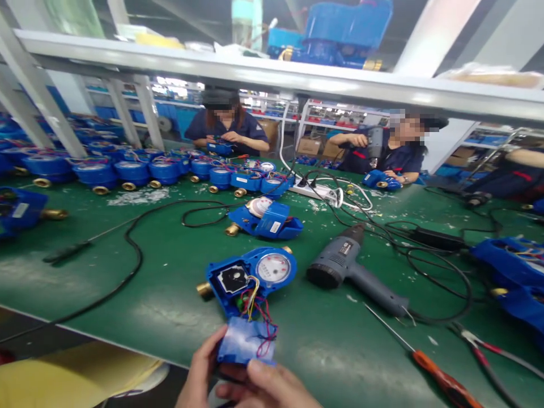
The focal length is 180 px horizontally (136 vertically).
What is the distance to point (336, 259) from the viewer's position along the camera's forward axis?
0.348 metres

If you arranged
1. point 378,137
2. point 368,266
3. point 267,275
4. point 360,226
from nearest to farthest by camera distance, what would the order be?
point 267,275
point 368,266
point 360,226
point 378,137

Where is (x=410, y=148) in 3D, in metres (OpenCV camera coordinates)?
(0.838, -0.441, 1.043)

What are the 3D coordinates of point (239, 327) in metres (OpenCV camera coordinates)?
(-0.043, 0.226, 0.248)

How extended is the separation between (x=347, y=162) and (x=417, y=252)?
1.068 metres

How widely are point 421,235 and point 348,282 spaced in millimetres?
371

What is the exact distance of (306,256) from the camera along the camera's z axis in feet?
1.370

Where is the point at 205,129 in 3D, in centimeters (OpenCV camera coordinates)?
(-39.3, -59.1, 111.2)

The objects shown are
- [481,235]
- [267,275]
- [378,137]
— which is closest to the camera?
[267,275]

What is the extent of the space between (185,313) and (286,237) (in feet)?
0.880

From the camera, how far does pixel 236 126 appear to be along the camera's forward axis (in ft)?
3.702

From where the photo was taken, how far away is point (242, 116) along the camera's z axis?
1116mm

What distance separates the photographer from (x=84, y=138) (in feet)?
2.793

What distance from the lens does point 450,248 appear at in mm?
506

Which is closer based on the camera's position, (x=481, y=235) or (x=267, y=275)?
(x=267, y=275)

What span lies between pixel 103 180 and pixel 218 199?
350mm

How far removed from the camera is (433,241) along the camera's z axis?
52.4cm

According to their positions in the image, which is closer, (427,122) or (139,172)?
(139,172)

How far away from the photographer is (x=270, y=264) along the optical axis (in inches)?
12.32

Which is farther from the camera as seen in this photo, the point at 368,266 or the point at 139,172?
the point at 139,172

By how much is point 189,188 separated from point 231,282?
21.31 inches

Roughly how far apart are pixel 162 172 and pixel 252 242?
1.529 feet

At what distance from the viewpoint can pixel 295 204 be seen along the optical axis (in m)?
0.671
